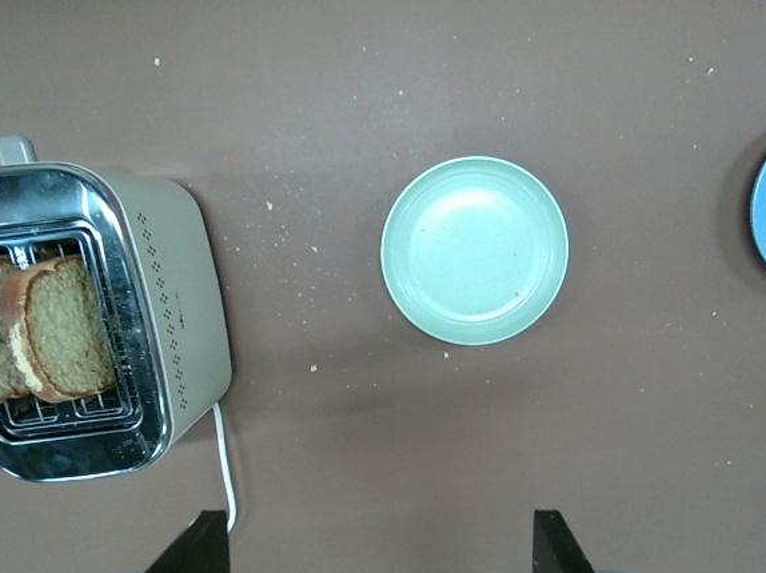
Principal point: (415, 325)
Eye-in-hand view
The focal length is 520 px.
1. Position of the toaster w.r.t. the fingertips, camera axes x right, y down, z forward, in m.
(-0.207, -0.138, 0.233)
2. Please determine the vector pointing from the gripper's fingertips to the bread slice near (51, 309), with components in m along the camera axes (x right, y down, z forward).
(-0.251, -0.073, 0.204)
